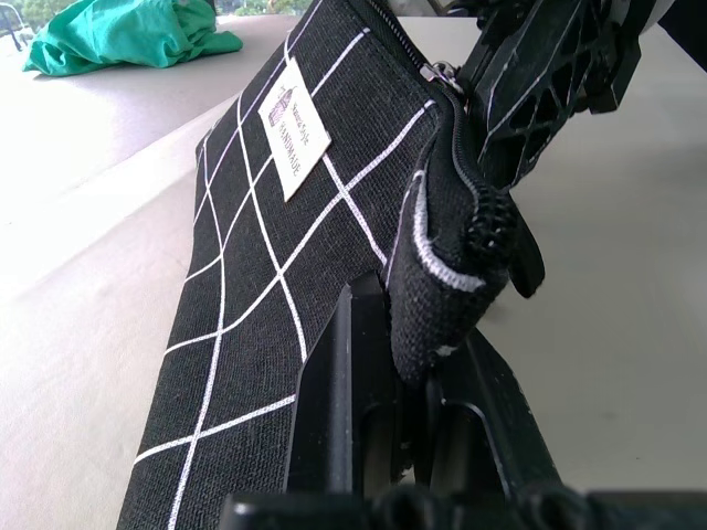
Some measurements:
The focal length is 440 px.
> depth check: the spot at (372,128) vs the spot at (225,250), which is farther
The spot at (225,250)
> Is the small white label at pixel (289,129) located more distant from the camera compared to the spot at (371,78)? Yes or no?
Yes
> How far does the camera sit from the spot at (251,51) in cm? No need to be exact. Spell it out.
Forty-seven centimetres
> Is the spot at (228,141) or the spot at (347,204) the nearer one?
The spot at (347,204)
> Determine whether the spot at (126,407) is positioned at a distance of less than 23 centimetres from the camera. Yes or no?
Yes
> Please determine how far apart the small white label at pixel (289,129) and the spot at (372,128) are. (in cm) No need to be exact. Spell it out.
Five centimetres
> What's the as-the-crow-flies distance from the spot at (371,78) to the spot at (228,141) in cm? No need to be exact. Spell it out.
Ten centimetres
